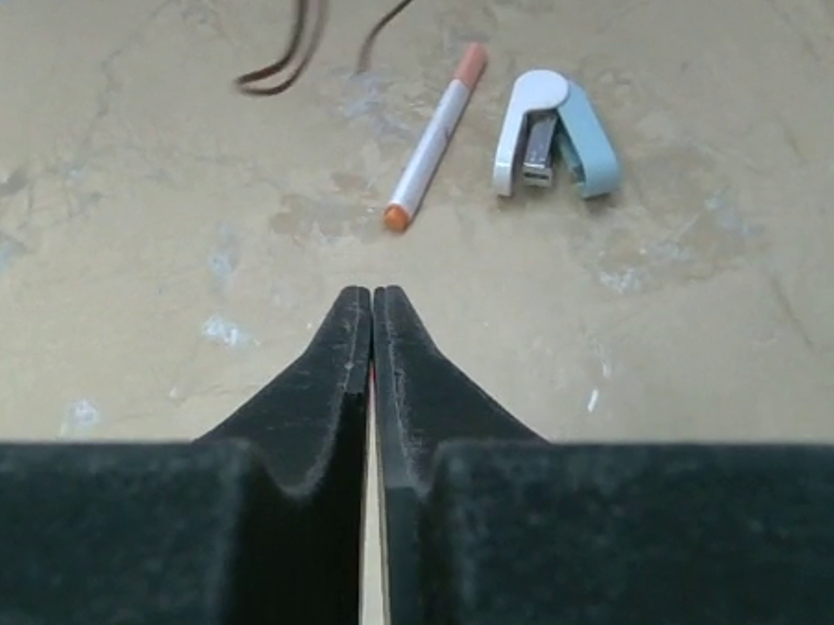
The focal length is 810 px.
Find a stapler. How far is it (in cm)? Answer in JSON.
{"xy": [551, 122], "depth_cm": 37.9}
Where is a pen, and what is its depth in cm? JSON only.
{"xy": [448, 111], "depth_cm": 40.7}
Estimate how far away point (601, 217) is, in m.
0.367
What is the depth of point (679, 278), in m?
0.343
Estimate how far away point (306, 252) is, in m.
0.379
